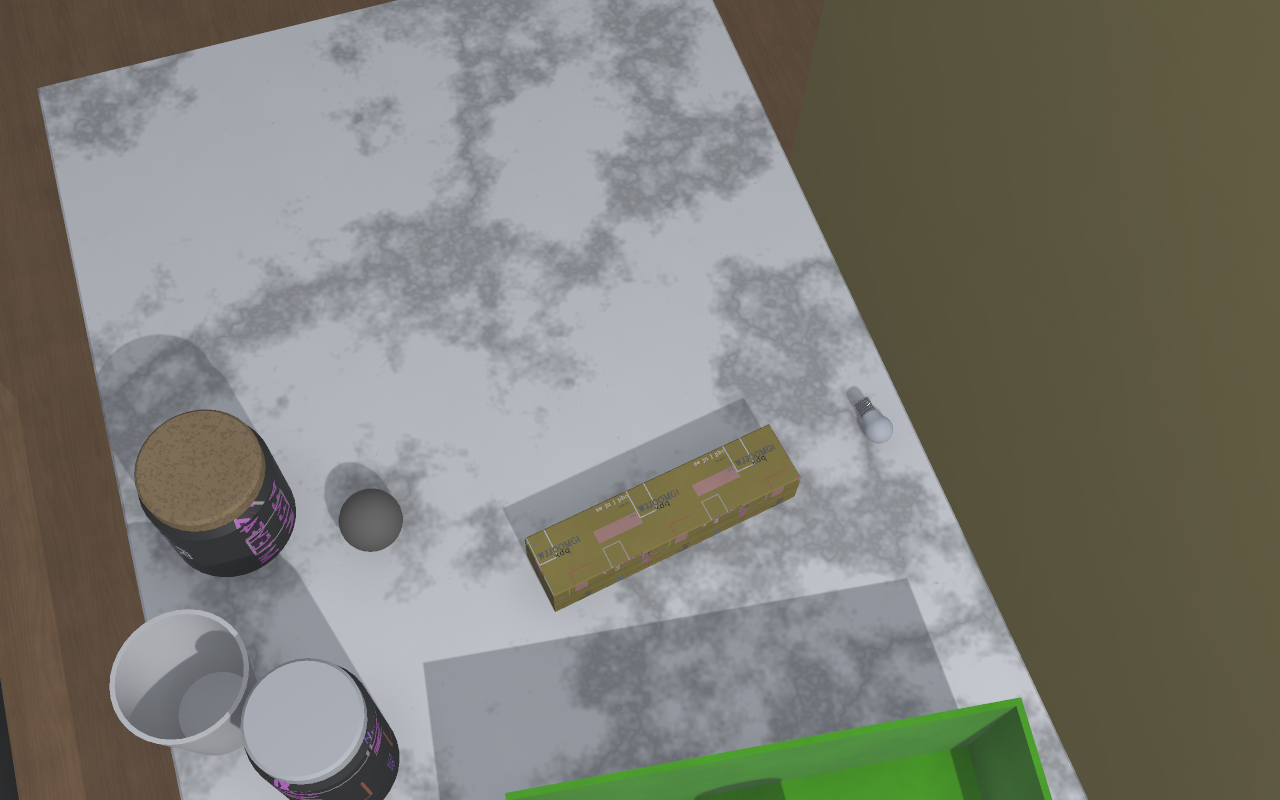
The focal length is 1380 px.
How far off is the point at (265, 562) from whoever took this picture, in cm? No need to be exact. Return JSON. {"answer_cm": 93}
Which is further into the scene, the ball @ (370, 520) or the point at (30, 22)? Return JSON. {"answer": "point at (30, 22)"}
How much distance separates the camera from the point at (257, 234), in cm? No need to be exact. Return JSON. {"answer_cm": 105}
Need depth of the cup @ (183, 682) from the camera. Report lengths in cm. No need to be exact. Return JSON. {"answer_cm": 89}
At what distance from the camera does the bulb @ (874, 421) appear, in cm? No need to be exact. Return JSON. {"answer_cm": 98}
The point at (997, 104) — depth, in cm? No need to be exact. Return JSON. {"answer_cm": 109}
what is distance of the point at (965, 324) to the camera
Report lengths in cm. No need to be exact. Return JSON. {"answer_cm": 127}
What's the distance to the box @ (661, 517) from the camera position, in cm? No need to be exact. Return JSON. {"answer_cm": 92}
